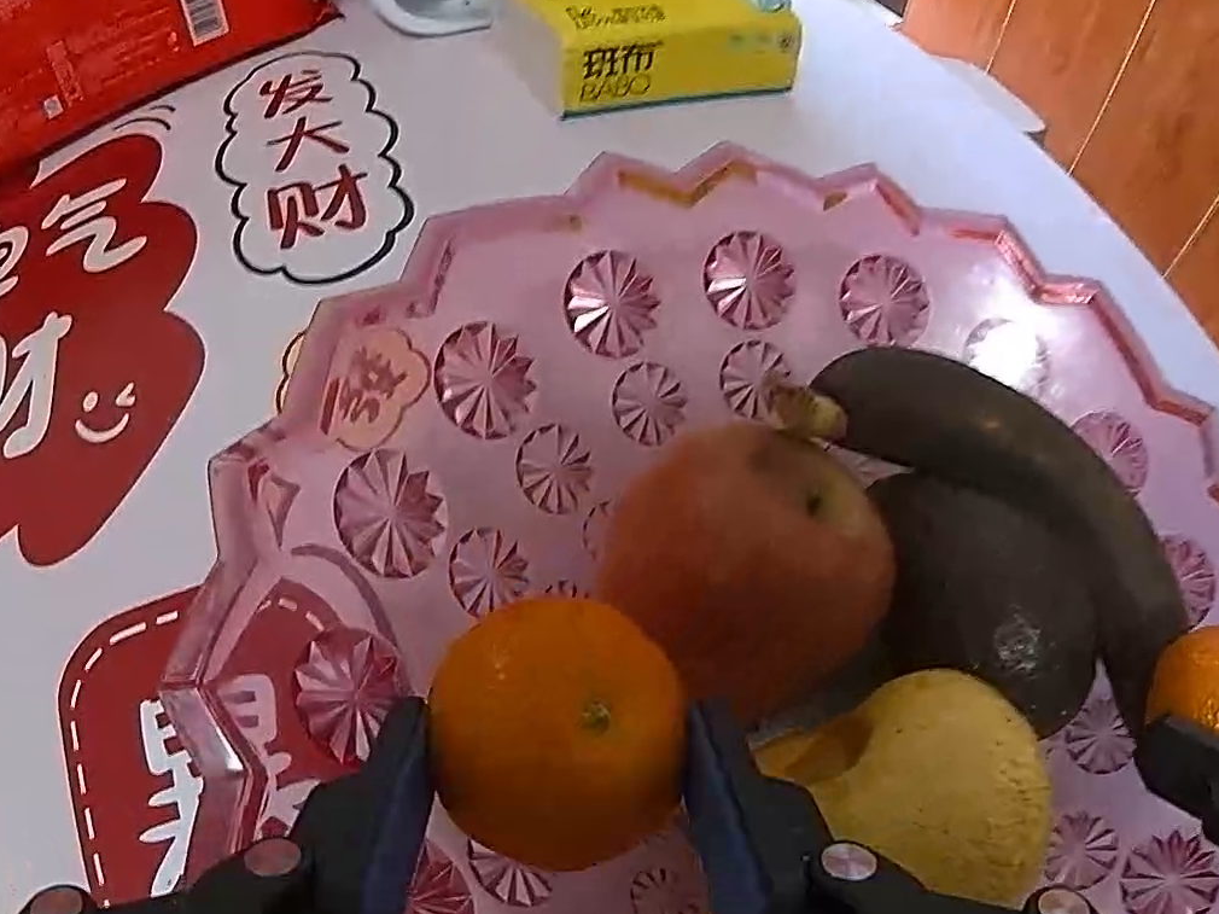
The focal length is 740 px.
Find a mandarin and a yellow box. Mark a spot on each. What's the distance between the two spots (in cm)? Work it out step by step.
Mandarin: pixel (555, 703), depth: about 10.6 cm
Yellow box: pixel (704, 27), depth: about 28.0 cm
Gap in the image plane: about 26.8 cm
Depth gap = 28.0 - 10.6 = 17.4 cm
Distance = sqrt(gap in the image plane^2 + depth gap^2) = sqrt(26.8^2 + 17.4^2) = 32.0 cm
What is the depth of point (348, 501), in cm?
15.5
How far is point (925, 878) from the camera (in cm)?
10.4
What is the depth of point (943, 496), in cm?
16.4
